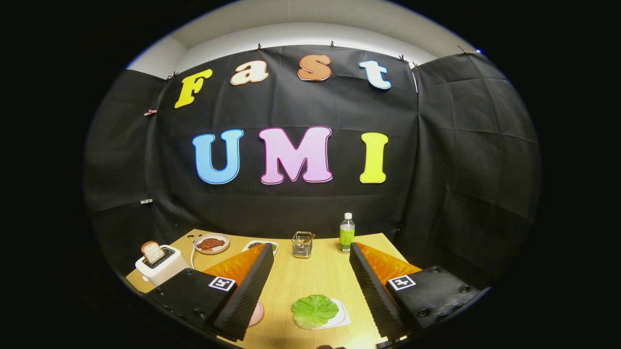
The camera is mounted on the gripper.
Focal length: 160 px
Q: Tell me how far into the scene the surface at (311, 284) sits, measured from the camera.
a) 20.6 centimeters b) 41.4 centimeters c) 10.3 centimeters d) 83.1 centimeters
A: b
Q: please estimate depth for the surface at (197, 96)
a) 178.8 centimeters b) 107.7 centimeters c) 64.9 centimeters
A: c
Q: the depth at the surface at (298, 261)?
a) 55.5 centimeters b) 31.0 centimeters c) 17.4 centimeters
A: a
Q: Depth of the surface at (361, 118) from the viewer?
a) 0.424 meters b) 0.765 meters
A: b
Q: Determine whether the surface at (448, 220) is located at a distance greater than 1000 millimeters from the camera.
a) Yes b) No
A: b
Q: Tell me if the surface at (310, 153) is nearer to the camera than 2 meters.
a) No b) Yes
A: b
